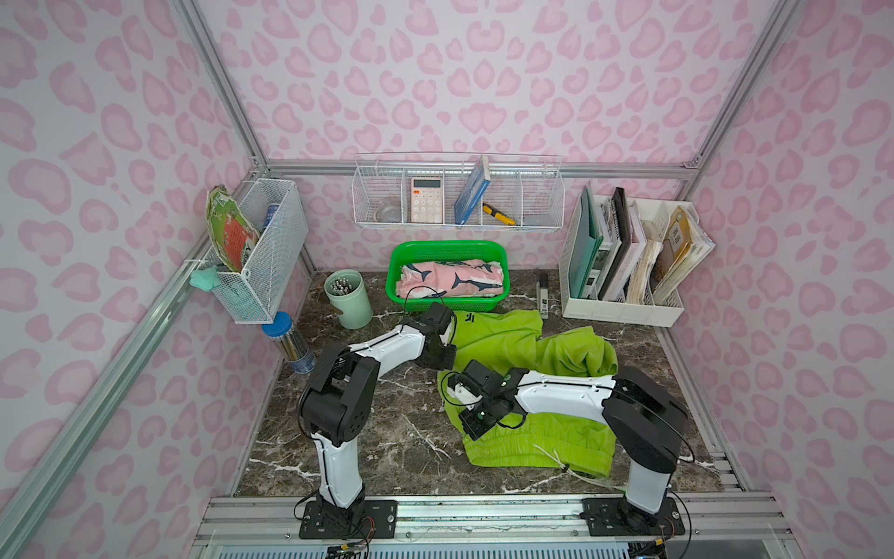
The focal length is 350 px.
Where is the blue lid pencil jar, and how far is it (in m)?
(289, 344), 0.879 m
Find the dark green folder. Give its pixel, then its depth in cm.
(586, 245), 89.8 cm
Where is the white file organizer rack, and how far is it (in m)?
(621, 258), 0.906 m
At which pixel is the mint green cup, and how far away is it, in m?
(345, 289), 0.945 m
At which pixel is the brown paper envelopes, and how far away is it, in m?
(688, 245), 0.924 m
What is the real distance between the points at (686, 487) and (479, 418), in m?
0.499
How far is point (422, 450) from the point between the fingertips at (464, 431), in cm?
11.2
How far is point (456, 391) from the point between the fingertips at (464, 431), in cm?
11.8
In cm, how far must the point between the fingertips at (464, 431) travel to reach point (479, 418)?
12.6
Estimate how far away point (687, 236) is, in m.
0.955
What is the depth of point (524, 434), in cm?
84.8
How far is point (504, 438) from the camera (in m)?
0.847
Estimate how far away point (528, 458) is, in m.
0.826
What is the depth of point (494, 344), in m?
1.008
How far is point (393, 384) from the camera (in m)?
0.957
